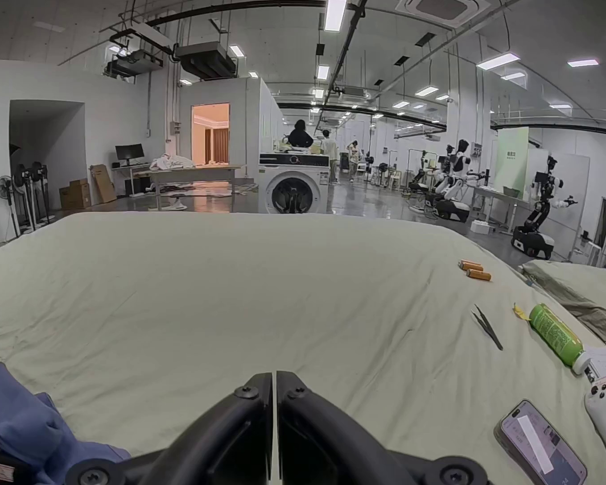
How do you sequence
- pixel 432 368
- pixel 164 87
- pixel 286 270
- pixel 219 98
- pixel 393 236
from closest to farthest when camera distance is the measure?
pixel 432 368
pixel 286 270
pixel 393 236
pixel 164 87
pixel 219 98

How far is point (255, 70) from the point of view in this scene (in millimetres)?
7478

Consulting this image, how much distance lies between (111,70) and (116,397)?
7.281m

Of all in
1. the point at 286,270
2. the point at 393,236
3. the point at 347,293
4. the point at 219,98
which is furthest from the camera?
the point at 219,98

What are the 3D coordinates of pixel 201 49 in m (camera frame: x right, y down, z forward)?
(-2.131, -4.430, 4.365)

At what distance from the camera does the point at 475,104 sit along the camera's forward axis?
5.284 meters

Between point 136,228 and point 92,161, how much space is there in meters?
5.429

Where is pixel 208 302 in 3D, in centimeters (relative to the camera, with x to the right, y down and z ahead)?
(-16.5, 10.4, 41.2)

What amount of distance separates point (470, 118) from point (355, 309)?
24.894 ft

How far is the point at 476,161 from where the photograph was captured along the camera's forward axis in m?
5.741

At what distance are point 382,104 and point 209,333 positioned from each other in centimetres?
909.5

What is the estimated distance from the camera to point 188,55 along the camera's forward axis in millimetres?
4447

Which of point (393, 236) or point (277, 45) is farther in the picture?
point (277, 45)

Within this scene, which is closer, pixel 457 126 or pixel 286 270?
pixel 286 270

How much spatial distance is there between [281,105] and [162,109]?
365.8 centimetres

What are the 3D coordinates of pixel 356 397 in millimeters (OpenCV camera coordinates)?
(65, 176, 253)

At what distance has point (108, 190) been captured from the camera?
4.522 metres

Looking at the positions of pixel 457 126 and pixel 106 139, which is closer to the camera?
pixel 106 139

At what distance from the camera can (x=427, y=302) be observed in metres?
0.455

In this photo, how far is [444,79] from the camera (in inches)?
250.14

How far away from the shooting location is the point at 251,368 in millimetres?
285

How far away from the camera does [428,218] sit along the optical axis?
4381mm

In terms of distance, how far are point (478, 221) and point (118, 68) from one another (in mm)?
8329
